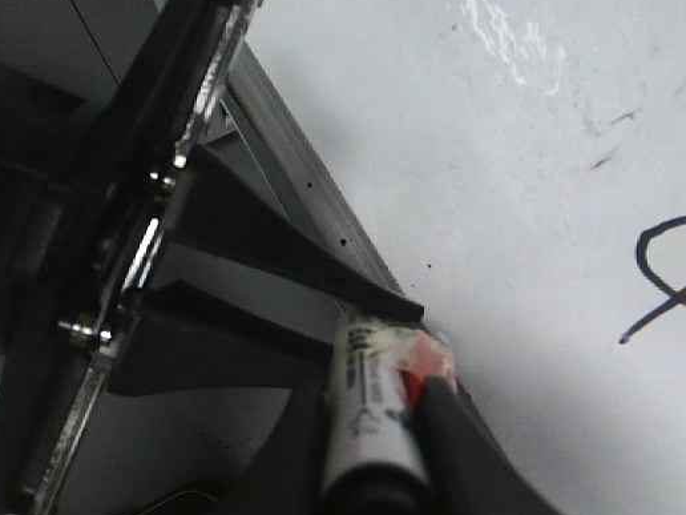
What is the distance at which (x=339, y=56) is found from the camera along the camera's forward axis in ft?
0.944

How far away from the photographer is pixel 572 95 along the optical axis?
0.219 m

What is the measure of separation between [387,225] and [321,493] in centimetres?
19.3

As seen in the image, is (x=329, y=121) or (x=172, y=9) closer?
(x=172, y=9)

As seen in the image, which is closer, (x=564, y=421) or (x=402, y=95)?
(x=564, y=421)

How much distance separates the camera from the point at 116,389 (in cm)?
15.5

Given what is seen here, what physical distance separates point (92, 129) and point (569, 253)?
0.503ft

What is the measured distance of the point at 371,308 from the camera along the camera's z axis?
0.168 meters

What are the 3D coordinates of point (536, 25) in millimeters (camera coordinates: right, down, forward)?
(68, -81, 227)

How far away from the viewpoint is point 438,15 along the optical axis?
253 millimetres

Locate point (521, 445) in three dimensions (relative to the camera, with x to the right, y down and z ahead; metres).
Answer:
(0.064, 0.067, 0.233)

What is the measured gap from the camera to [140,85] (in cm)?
16.0

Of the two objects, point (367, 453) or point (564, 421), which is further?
point (564, 421)

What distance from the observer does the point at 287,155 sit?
30.5cm

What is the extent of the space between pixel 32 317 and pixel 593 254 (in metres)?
0.167

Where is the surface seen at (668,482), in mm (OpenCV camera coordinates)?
(101, 70, 201)

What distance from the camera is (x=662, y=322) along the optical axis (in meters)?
0.201

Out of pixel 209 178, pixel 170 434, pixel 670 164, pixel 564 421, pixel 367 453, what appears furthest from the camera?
pixel 170 434

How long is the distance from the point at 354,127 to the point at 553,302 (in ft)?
0.379

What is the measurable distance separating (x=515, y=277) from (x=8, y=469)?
0.165 metres

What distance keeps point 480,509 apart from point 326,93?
24.3cm

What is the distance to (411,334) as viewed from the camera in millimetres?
145

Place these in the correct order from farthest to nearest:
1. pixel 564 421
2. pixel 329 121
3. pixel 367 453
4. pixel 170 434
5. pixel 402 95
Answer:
pixel 170 434 → pixel 329 121 → pixel 402 95 → pixel 564 421 → pixel 367 453
